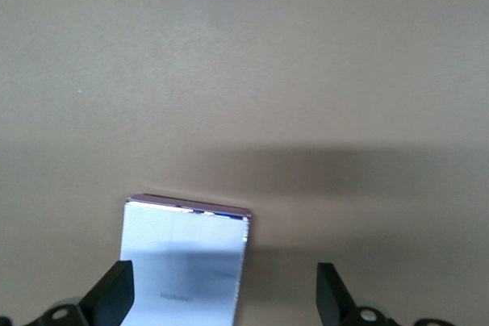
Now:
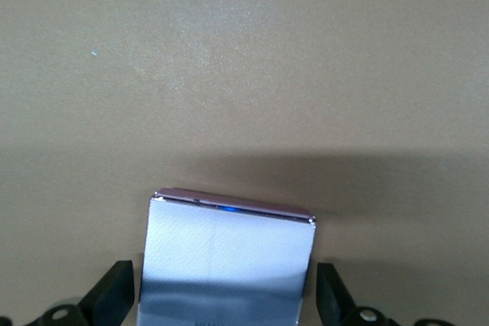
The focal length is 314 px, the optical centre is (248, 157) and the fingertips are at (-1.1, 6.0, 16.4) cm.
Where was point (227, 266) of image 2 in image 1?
[183, 252]
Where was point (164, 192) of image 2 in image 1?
[136, 197]
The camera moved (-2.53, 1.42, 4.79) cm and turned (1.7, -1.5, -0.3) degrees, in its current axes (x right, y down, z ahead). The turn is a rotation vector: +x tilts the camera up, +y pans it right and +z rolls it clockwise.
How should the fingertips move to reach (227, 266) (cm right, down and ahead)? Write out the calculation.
Same point in image 1: (183, 252)
Lens distortion: small
With the camera's turn undone = (183, 252) rotated by (-1.7, 1.5, 0.3) degrees = (190, 261)
Parallax in x = 190 - 227 = -37 px
Pixels from centre = 190 - 248 = -58 px
Depth = (focal length · move right - pixels from centre · move ahead) / parallax = (314 · (-2.53) - (-58) · 4.79) / (-37) = (-794.42 - (-277.82)) / (-37) = -516.6 / (-37) = 14.0 cm
Right of the camera = (x - centre x) · depth / focal length = (227 - 248) · 14.0 / 314 = -0.9 cm
Down from the camera = (y - centre y) · depth / focal length = (266 - 157) · 14.0 / 314 = 4.9 cm
Offset = (right, down, depth) - fingertips = (-0.9, 4.9, 14.0) - (-1.1, 6.0, 16.4) = (0.2, -1.1, -2.4) cm
Between the fingers? maybe
